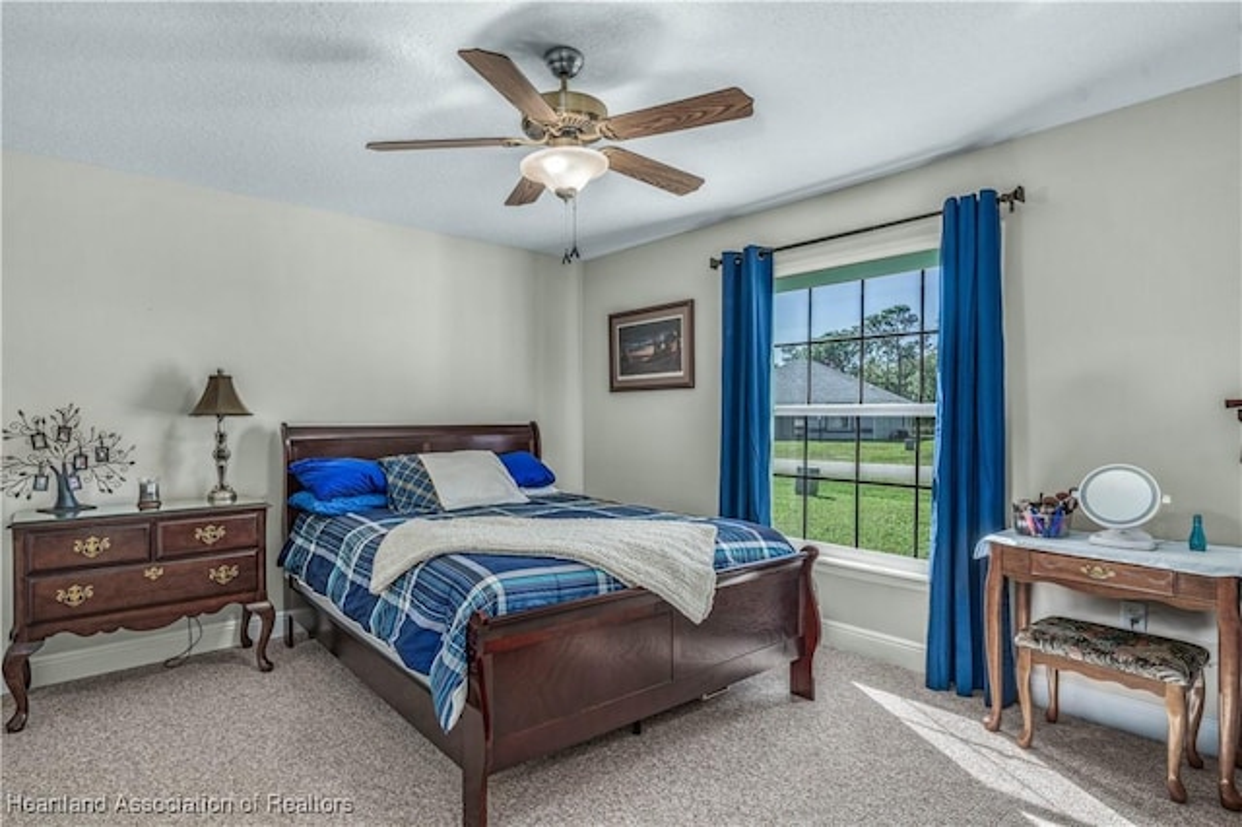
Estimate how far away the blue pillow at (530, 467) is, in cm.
439.8
